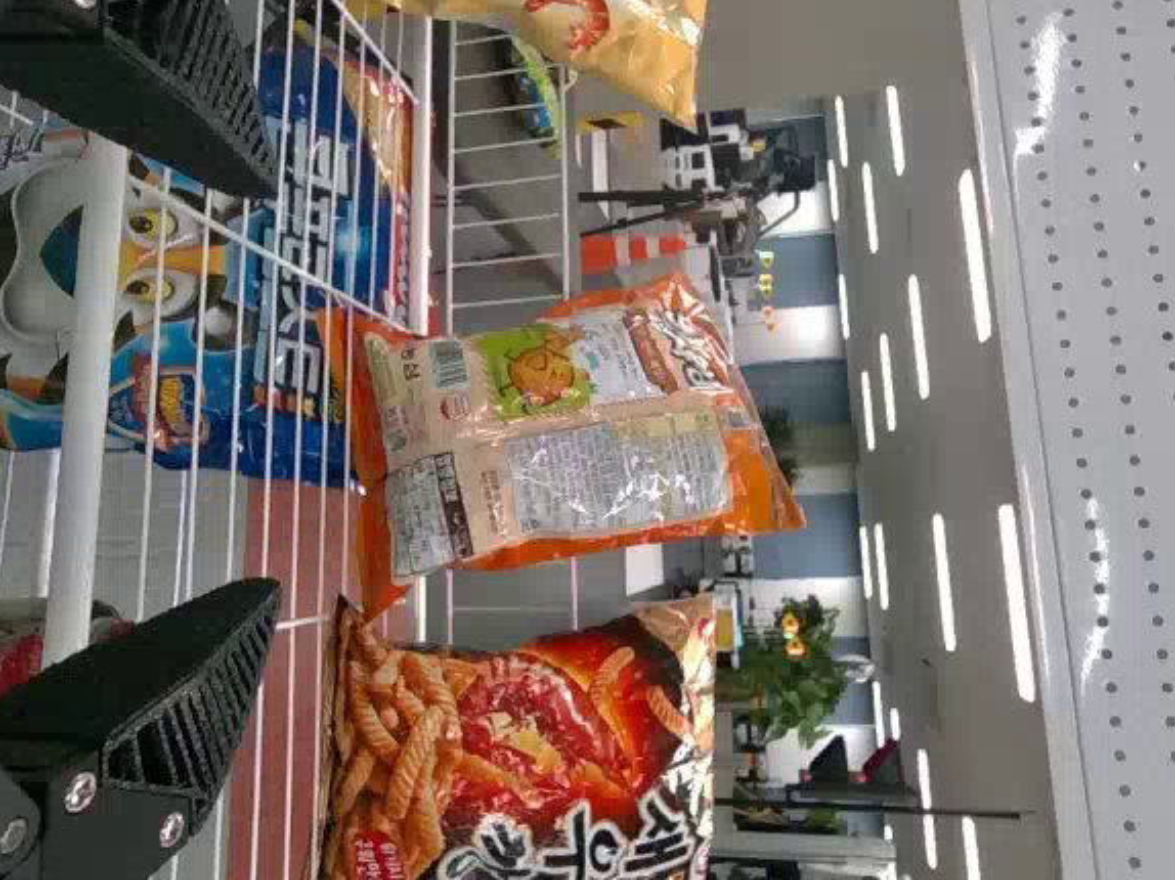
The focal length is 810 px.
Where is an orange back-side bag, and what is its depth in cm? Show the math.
Location: (592, 428)
Endpoints: (354, 461), (741, 382)
Span in the image = √((741 - 354)² + (461 - 382)²) = 395 px
Real span ≈ 21.4 cm
Depth = focal length × real span / span in the image = 810 × 21.4 / 395 = 43.9 cm
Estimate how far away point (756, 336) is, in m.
7.580
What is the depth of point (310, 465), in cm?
46.0
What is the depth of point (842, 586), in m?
6.802
